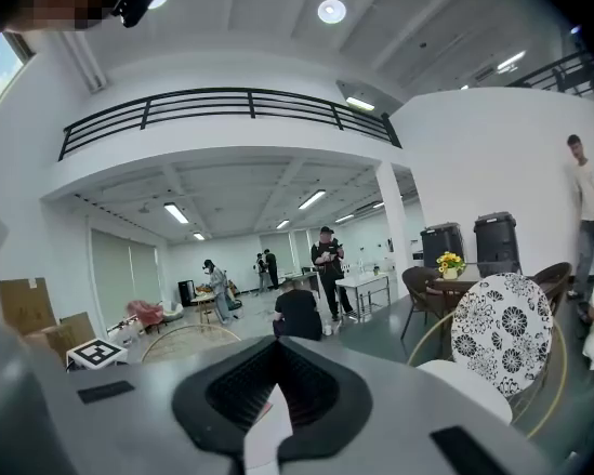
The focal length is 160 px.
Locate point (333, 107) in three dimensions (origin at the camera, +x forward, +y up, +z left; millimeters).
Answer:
(2667, 2427, -726)

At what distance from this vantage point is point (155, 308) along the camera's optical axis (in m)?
2.730

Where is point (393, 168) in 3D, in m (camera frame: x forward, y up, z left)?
(2.892, 1.355, -1.868)

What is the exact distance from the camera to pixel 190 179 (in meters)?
2.278

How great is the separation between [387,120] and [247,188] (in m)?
3.490

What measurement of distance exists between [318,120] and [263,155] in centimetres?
131.0

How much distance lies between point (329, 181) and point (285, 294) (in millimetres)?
2883

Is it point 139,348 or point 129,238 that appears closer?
point 139,348

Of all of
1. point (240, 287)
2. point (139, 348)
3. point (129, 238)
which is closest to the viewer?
point (139, 348)

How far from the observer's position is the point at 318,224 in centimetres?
517.8

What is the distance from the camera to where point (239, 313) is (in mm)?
3617

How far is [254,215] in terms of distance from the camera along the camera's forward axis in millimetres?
4589

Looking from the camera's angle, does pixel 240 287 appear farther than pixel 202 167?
Yes

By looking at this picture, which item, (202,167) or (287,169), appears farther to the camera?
(287,169)

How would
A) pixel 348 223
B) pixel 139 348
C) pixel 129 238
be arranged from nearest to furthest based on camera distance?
1. pixel 139 348
2. pixel 129 238
3. pixel 348 223

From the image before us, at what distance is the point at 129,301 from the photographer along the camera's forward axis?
96.58 inches

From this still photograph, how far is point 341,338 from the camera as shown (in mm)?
1536

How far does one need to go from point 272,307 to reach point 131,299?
138.05 inches

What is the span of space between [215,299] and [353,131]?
4.331 metres

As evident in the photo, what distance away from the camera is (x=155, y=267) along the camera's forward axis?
3.931m

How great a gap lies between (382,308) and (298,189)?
9.669ft

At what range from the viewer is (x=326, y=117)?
2576 millimetres

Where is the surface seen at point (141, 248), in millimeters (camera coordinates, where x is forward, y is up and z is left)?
(3374, -201, 4295)
